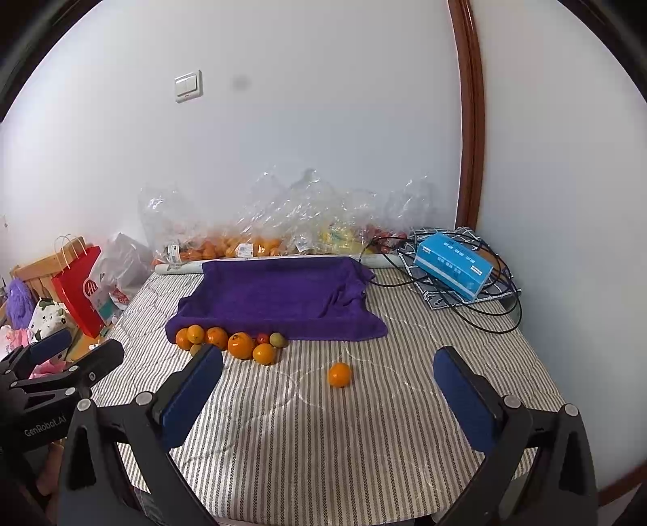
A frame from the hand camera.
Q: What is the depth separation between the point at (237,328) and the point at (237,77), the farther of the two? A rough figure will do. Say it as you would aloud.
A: Seven centimetres
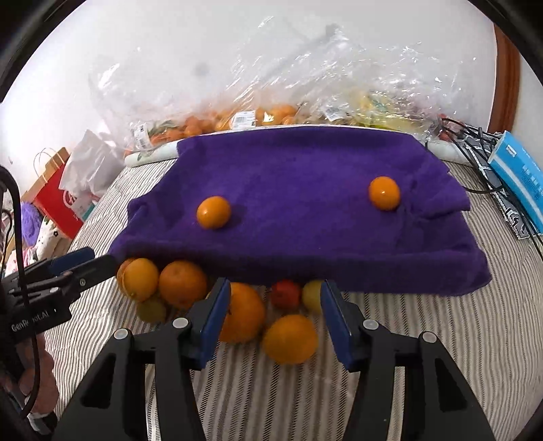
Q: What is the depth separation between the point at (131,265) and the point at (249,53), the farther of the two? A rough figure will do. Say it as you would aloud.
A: Fourteen centimetres
